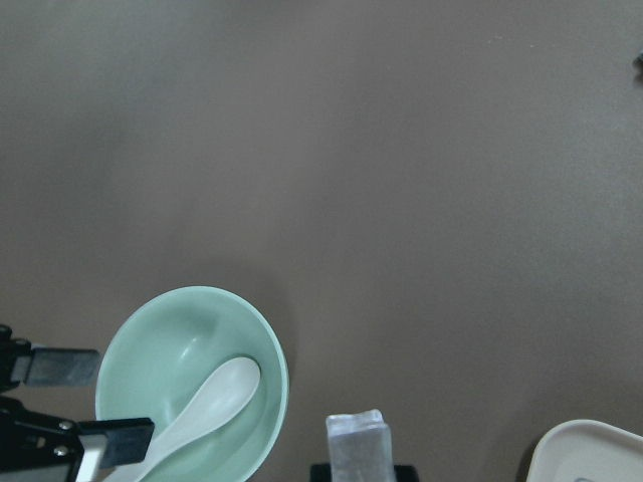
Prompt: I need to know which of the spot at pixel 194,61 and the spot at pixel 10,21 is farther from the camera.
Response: The spot at pixel 10,21 lies farther out.

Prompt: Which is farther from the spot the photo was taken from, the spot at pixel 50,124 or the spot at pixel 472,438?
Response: The spot at pixel 50,124 is the farther one.

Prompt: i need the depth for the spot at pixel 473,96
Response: It's about 37.7 cm away.

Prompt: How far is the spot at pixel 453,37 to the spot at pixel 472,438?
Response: About 31.8 cm.

